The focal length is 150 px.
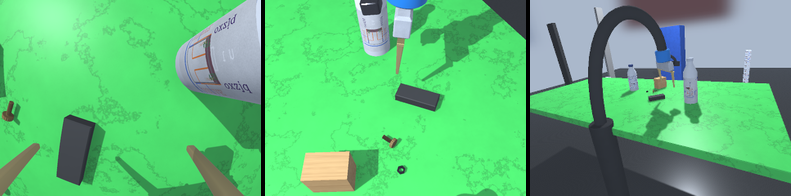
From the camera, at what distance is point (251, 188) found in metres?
0.186

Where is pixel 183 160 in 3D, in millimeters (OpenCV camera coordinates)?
(69, 81, 177)

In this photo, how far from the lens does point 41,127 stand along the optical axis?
174 mm

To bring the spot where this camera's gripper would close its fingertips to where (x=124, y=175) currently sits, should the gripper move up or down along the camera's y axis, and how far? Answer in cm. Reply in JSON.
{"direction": "down", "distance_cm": 6.7}

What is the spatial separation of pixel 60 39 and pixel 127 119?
127 millimetres

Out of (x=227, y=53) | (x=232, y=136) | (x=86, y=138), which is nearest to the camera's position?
(x=227, y=53)

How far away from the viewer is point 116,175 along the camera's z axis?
18.0 cm

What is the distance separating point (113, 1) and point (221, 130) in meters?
0.215

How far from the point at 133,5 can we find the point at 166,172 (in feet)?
0.704

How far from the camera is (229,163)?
0.179m

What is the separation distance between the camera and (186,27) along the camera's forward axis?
15.9cm

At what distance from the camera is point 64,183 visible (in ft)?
0.601

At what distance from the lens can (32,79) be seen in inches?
6.58

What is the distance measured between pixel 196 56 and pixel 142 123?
98 mm

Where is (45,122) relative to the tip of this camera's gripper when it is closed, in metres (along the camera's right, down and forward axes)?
(-0.097, -0.003, 0.080)

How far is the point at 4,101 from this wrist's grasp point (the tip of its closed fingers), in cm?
19.6

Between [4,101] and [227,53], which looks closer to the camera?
[227,53]

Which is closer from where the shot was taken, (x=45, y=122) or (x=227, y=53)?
(x=227, y=53)

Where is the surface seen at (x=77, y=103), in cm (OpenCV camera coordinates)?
(-6.2, 0.7, 17.0)

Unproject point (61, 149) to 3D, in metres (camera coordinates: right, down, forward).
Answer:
(-0.080, 0.060, 0.156)

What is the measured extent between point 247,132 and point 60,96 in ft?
0.873

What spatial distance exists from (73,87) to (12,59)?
11.2cm

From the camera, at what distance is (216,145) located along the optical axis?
6.89 inches

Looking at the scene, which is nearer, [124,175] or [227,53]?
[227,53]

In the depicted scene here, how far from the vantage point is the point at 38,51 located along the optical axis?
0.163 metres

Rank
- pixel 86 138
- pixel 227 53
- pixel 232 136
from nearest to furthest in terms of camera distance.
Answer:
pixel 227 53
pixel 86 138
pixel 232 136

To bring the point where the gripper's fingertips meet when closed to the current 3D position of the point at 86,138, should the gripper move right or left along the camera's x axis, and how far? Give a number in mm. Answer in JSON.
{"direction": "left", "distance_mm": 33}
